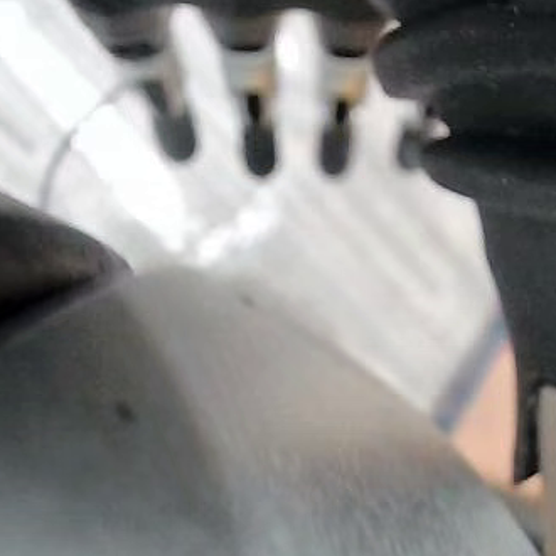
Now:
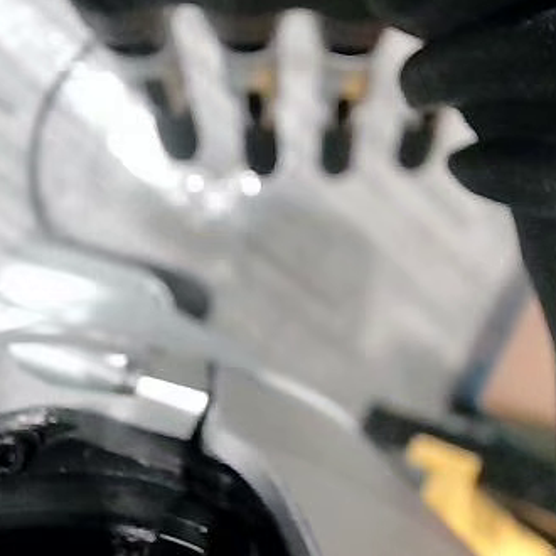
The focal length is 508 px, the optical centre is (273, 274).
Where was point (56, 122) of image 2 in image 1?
[71, 161]
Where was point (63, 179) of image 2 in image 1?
[71, 214]
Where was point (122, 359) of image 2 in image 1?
moved
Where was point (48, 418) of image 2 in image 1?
moved
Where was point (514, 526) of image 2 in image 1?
out of view
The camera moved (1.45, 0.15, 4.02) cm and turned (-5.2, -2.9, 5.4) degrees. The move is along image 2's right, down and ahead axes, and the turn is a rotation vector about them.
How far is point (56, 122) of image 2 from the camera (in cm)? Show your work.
Same point in image 1: (71, 161)
Lens distortion: small
Without the rotation = (71, 161) rotated by (5.2, 2.9, -5.4) degrees = (84, 133)
Disparity in x = 84 − 56 = 28 px
Pixels from centre = 84 − 273 = -189 px
Depth = (focal length × move right − pixels from centre × move ahead) ÷ disparity = (508 × 1.45 − (-189) × 4.02) ÷ 28 = (736.6 − (-759.78)) ÷ 28 = 1496.38 ÷ 28 = 53.4 cm
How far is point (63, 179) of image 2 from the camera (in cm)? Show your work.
Same point in image 1: (71, 214)
Lens distortion: small
Without the rotation = (71, 214) rotated by (5.2, 2.9, -5.4) degrees = (91, 186)
Disparity in x = 91 − 63 = 28 px
Pixels from centre = 91 − 273 = -182 px
Depth = (focal length × move right − pixels from centre × move ahead) ÷ disparity = (508 × 1.45 − (-182) × 4.02) ÷ 28 = (736.6 − (-731.64)) ÷ 28 = 1468.24 ÷ 28 = 52.4 cm
